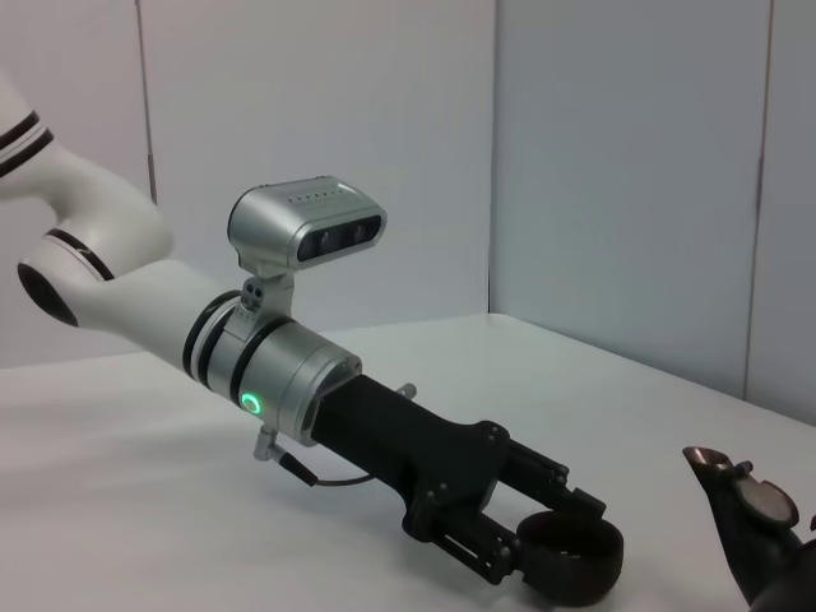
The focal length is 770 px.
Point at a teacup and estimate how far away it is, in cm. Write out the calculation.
Position in the image: (573, 566)
Endpoints: (520, 559), (622, 559)
Size in pixels = 622 - 520 = 102 px
Real size: about 4.9 cm
Depth = focal length * real size / size in pixels = 770 * 4.9 / 102 = 37.0 cm
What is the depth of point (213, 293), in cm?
43.8
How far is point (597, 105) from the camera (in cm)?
78.4
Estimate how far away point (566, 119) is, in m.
0.828
